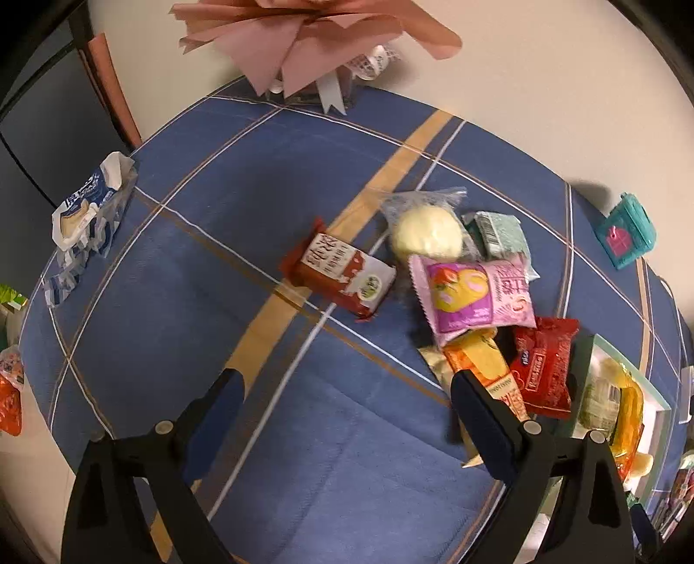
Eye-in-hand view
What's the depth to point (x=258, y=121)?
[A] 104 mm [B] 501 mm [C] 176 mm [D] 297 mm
D
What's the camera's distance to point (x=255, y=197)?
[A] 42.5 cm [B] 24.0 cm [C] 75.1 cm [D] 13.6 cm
B
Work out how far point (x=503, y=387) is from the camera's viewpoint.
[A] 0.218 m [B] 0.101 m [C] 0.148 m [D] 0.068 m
C
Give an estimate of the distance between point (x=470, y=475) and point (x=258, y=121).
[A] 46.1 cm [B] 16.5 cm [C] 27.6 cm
A
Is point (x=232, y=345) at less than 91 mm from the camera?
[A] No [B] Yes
A
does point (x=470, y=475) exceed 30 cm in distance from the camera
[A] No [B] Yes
A
